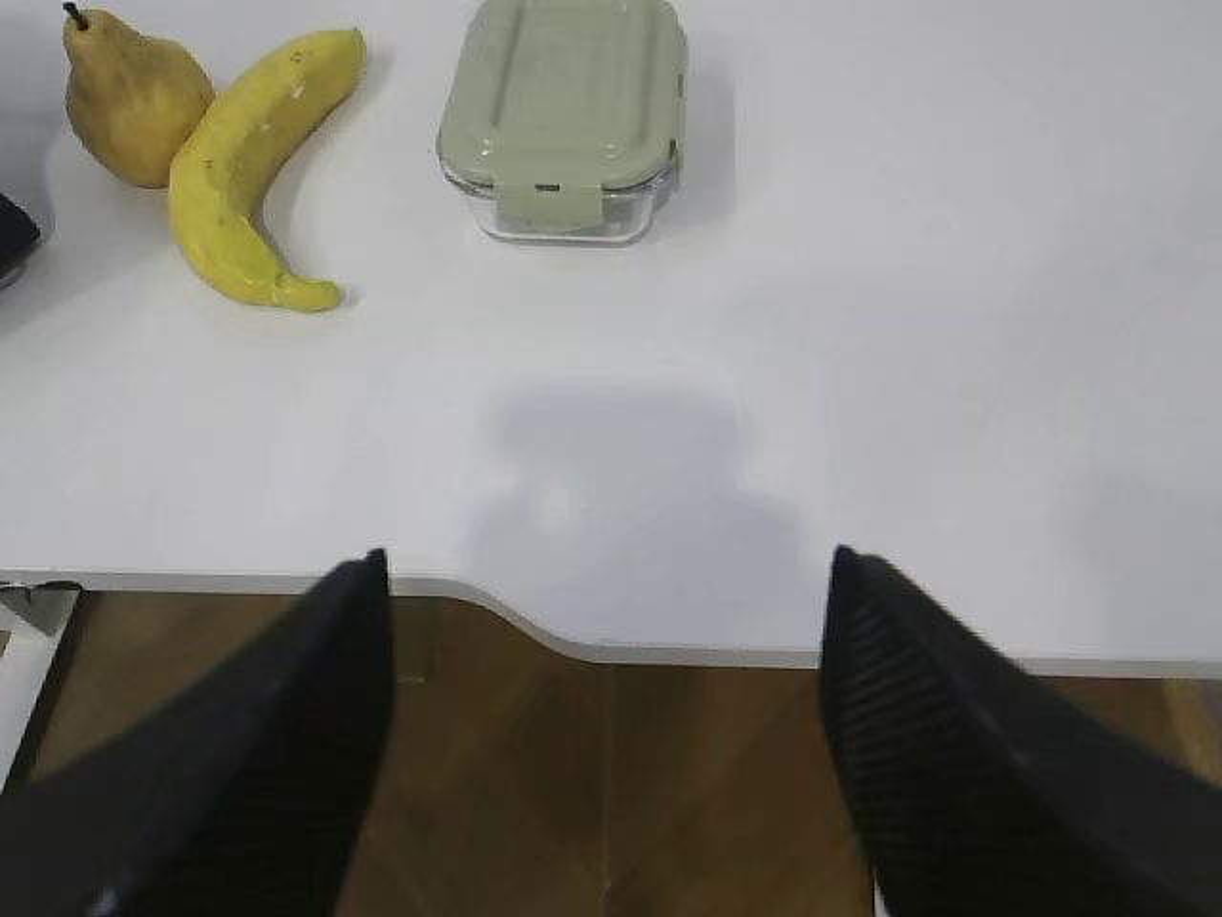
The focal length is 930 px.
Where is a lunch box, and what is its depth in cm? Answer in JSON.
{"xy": [564, 113], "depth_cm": 40.7}
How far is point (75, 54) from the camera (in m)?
0.414
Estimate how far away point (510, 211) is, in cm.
40.8
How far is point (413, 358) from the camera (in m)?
0.407
